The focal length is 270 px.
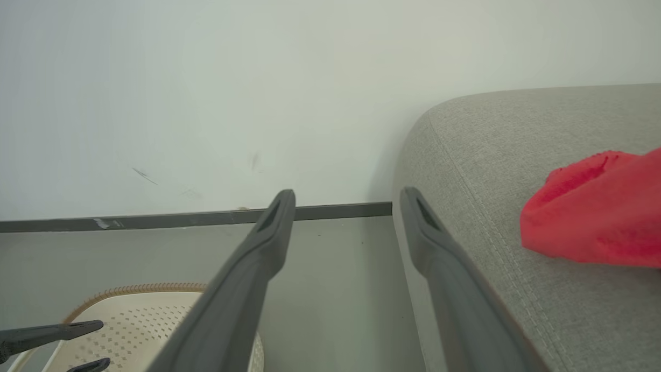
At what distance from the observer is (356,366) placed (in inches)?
16.95

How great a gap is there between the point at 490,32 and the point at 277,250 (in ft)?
1.509

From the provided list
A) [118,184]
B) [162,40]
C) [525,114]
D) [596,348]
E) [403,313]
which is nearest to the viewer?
[596,348]

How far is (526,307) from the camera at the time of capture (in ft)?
0.561

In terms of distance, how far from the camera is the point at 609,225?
4.54 inches

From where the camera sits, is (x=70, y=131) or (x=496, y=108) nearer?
(x=496, y=108)

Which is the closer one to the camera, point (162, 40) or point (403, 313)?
point (162, 40)

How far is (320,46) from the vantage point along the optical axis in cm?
40.1

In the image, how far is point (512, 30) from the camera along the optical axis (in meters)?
0.375

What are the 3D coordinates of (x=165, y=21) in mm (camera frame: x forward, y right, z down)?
(380, -241, -241)

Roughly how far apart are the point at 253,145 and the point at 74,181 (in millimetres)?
451

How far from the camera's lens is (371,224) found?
657mm

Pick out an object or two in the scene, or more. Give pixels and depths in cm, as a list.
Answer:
- pale wall [204, 75]: 43.4 cm

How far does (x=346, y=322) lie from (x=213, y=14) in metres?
0.548

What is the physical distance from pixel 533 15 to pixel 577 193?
0.361m

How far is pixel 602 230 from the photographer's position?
4.62 inches

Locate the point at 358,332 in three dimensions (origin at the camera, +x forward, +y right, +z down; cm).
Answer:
(47.1, 5.1, 26.3)

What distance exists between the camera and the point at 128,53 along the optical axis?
41.0cm
